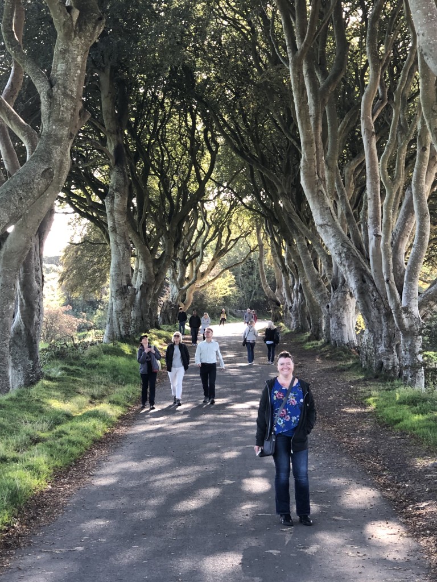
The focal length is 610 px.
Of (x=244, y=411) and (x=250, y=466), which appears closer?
(x=250, y=466)

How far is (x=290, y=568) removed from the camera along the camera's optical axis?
468 cm

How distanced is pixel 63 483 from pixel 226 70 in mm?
16163

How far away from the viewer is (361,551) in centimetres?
503

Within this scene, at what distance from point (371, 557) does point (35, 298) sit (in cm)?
1021

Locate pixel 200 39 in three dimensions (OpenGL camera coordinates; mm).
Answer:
(-535, 7519, -18156)

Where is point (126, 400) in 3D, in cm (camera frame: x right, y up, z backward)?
(-197, -234, -1302)

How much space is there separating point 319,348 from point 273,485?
52.8ft

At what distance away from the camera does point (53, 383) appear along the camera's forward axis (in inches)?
512

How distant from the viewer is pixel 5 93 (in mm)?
11609

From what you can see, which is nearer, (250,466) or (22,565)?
(22,565)

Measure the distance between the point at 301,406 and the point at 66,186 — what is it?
20892 millimetres

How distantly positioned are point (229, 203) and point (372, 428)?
30.4m

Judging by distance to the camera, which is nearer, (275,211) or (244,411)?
(244,411)

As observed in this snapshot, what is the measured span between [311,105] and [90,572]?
12.6 metres

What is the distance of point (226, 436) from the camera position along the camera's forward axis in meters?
9.63

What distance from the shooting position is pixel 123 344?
20312 millimetres

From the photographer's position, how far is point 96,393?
42.3ft

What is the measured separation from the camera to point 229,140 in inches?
874

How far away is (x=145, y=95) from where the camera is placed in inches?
921

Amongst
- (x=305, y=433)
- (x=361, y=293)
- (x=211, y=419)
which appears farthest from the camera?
(x=361, y=293)

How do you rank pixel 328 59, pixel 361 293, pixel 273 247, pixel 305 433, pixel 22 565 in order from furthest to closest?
pixel 273 247, pixel 328 59, pixel 361 293, pixel 305 433, pixel 22 565

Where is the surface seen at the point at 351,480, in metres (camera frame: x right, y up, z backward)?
(1.57, -2.25, -7.20)
